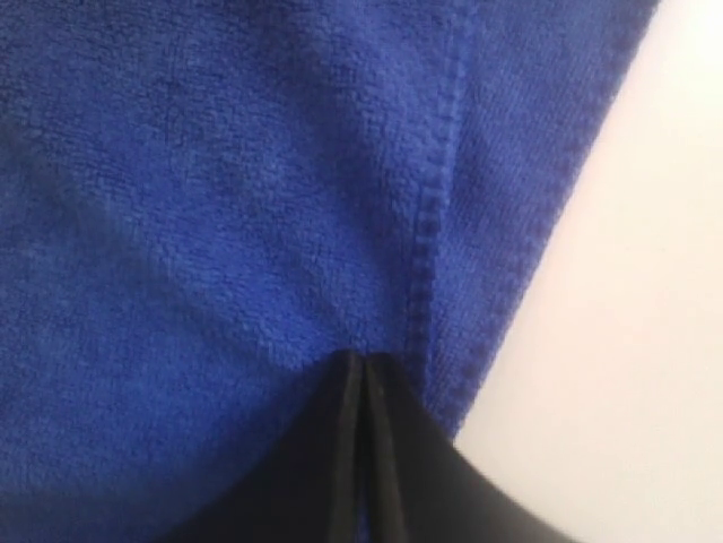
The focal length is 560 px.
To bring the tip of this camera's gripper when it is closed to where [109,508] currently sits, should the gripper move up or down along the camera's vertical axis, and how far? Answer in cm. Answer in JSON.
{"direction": "down", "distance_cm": 2.2}

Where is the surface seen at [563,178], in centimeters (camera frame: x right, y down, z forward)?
(4.1, -1.4, 11.4)

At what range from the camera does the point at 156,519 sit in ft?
0.38

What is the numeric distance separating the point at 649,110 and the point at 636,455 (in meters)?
0.07

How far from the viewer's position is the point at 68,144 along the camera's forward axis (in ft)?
0.36

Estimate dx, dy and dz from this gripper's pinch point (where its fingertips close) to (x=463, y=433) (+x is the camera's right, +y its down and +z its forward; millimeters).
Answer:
(23, 9, 2)

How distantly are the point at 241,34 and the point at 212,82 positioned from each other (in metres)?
0.01

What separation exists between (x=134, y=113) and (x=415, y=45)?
0.186ft

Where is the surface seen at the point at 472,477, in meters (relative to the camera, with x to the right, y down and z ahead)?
(0.015, 0.030, 0.073)

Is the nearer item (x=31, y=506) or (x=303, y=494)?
(x=303, y=494)

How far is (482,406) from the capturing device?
0.12 metres

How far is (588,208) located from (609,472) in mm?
57

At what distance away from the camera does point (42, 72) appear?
108 mm

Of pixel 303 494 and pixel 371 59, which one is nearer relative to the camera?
pixel 303 494

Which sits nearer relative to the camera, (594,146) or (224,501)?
(224,501)

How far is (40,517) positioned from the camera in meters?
0.12

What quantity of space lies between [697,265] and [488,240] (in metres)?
0.04

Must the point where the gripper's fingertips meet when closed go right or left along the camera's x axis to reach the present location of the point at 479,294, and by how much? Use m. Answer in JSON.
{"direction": "right", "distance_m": 0.025}

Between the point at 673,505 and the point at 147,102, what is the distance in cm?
13.8

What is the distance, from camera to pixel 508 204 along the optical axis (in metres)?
0.11

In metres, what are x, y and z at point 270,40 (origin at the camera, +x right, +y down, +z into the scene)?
(-0.018, -0.040, 0.109)

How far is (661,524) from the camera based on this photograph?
12.0 cm

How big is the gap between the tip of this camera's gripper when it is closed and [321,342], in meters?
0.02

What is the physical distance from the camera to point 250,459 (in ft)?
0.38

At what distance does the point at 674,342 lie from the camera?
119 mm
